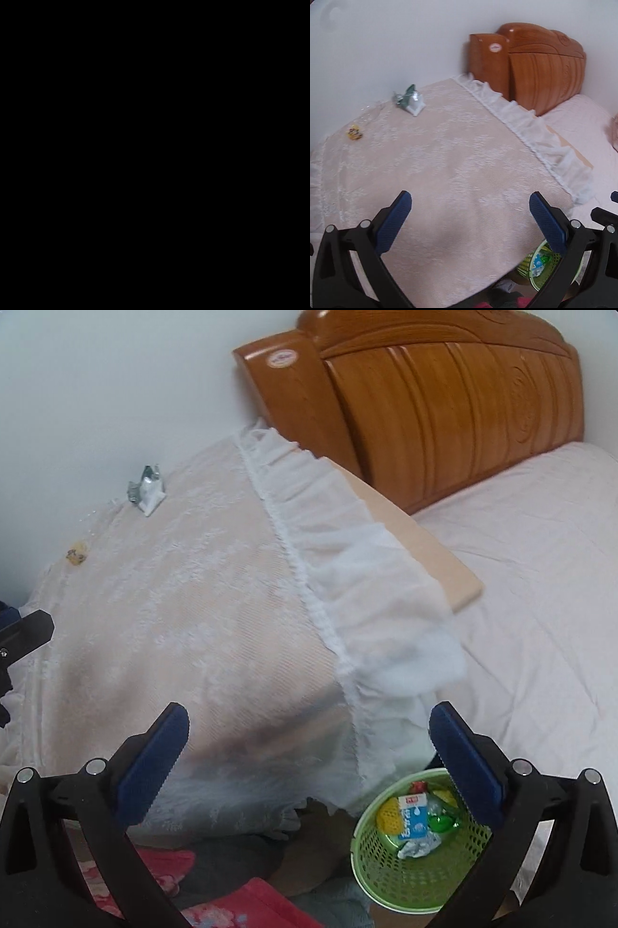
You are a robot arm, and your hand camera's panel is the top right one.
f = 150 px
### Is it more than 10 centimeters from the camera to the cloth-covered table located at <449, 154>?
yes

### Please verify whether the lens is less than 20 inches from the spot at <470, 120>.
yes

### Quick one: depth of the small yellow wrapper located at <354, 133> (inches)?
about 13.0 inches

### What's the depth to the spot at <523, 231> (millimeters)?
about 205 millimeters

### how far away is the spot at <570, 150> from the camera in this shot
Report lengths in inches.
about 10.7 inches

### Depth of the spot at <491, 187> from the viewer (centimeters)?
about 26.0 centimeters

